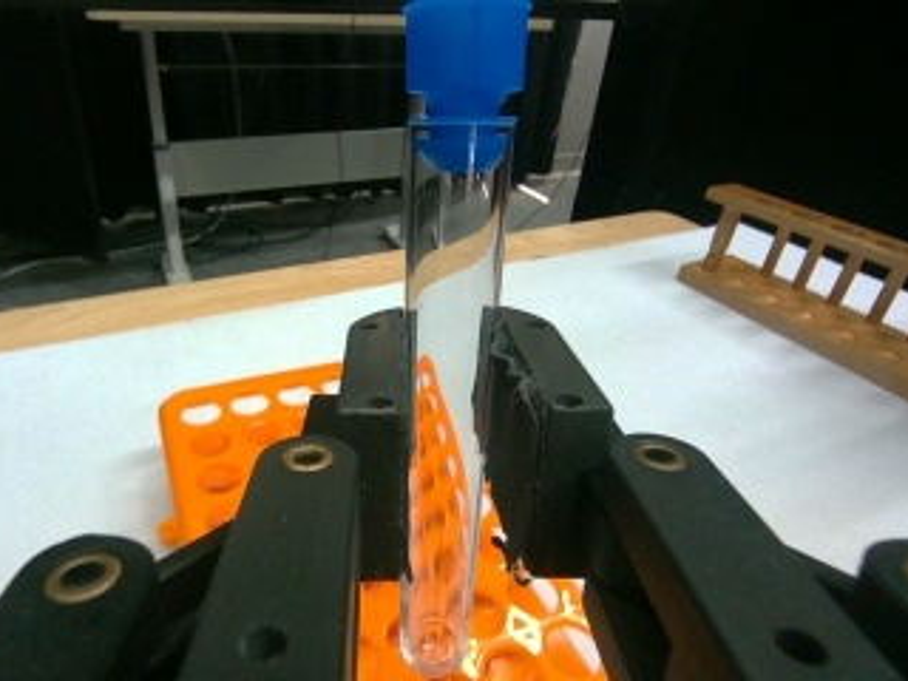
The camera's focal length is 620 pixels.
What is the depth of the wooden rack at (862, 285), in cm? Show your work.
Real size ~ 8.9 cm
Endpoints: (827, 357), (886, 237)
Size in pixels = sqrt((886 - 827)**2 + (357 - 237)**2) = 134 px
Distance = focal length * real size / size in pixels = 620 * 8.9 / 134 = 41.2 cm
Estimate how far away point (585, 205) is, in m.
1.658
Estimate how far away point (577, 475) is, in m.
0.076
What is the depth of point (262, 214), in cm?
226.3
